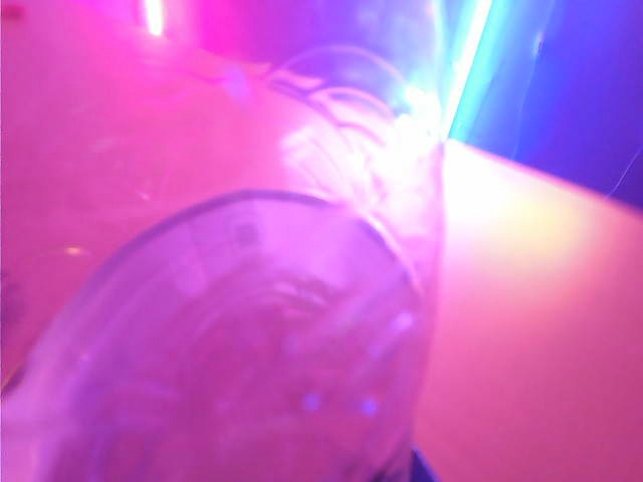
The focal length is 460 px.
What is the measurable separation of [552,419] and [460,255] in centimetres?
14.3

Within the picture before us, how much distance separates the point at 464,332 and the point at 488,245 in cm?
11.4

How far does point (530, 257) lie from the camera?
1.257ft

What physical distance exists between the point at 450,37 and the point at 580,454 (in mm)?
1565

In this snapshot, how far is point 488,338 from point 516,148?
4.821 ft

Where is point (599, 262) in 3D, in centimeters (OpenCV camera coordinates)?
(23.3, 2.0, 39.4)

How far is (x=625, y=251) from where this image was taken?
415 millimetres

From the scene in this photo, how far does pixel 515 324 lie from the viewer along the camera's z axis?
313mm

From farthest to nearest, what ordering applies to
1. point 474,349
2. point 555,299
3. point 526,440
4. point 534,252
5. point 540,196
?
point 540,196 > point 534,252 > point 555,299 > point 474,349 > point 526,440

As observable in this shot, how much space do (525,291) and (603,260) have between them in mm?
106

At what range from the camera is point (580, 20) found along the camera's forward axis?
4.443ft

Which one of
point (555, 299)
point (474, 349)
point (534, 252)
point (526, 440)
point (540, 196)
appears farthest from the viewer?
point (540, 196)

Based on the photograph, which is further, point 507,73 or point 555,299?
point 507,73

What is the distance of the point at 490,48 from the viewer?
4.984 feet

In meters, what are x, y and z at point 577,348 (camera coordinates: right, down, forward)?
(0.166, 0.073, 0.305)

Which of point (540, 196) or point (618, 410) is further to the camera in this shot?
point (540, 196)

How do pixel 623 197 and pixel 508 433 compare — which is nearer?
pixel 508 433

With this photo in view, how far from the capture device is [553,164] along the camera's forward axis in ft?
5.12

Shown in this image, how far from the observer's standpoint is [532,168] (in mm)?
1601

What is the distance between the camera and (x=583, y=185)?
1531 mm

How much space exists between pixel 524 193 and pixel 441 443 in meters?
0.32

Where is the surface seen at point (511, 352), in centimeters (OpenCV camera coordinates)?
(11.7, 7.2, 29.2)

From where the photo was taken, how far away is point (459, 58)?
1.57m
